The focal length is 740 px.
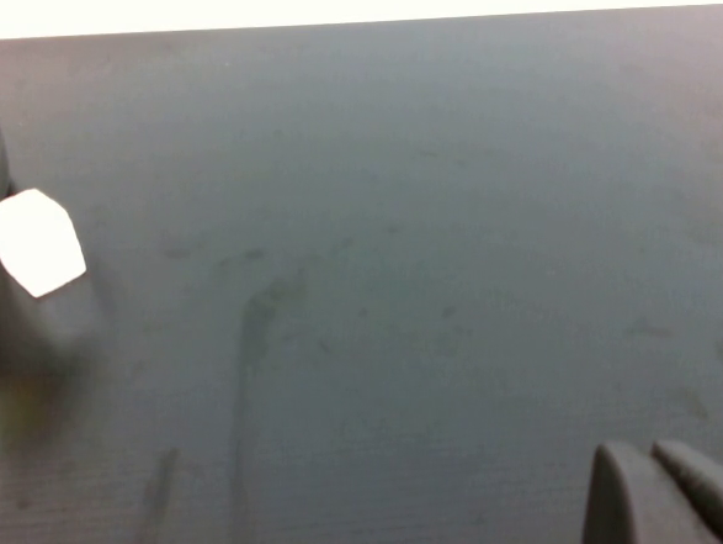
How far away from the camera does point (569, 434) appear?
31.7 cm

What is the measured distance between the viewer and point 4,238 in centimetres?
36.0

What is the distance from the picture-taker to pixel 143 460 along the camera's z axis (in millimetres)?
300

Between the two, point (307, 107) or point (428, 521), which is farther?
point (307, 107)

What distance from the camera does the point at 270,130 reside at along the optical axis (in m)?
0.489

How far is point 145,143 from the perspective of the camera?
1.549 ft

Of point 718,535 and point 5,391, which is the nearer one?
point 718,535

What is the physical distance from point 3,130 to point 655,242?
0.400 m

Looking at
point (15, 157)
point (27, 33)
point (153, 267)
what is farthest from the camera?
point (27, 33)

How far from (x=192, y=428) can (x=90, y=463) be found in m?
0.042

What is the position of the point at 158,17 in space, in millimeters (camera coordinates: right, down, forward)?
(-165, -206, 616)

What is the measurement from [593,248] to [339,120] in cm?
19.0

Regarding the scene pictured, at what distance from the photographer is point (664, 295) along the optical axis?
0.383 metres

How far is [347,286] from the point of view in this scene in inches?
14.95

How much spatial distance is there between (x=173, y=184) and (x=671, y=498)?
38.4 cm

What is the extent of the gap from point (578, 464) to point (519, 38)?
0.397 metres

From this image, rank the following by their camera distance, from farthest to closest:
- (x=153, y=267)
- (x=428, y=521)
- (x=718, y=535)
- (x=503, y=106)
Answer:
1. (x=503, y=106)
2. (x=153, y=267)
3. (x=428, y=521)
4. (x=718, y=535)

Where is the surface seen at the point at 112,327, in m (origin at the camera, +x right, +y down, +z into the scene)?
(-0.118, 0.026, 0.353)

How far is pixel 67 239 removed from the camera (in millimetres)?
373

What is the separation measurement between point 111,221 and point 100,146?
0.258 ft

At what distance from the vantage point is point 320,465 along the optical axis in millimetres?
301

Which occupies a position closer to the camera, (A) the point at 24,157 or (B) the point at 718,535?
(B) the point at 718,535

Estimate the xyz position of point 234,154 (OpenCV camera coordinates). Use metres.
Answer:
(-0.079, -0.073, 0.466)
